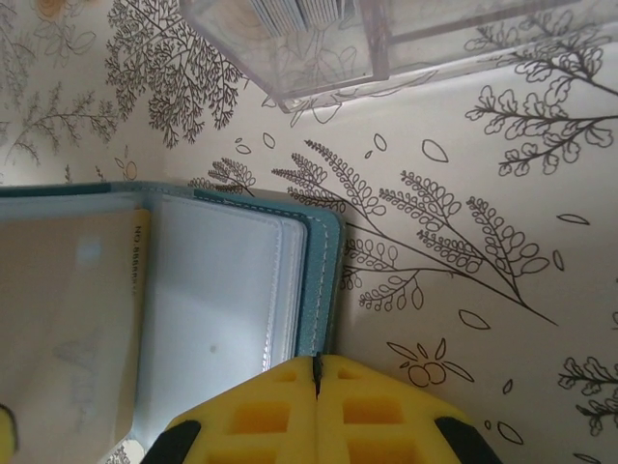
is the spot at (x=170, y=133) nearer to camera compared to the spot at (x=372, y=279)
no
What is the distance between the camera and the spot at (x=280, y=112)?
Roughly 10.5 cm.
Say how far the spot at (x=280, y=112) is from the spot at (x=554, y=89).
Approximately 6.5 cm.
camera to the spot at (x=449, y=353) distance pls
Roughly 8.3 cm from the viewpoint.
What's the camera's distance to the spot at (x=234, y=252)?
Close to 11.1 cm.
More than 3.6 cm between the camera and the spot at (x=554, y=89)?
yes
Please report the distance between the lens and the spot at (x=333, y=212).
I'd say 9.6 cm.
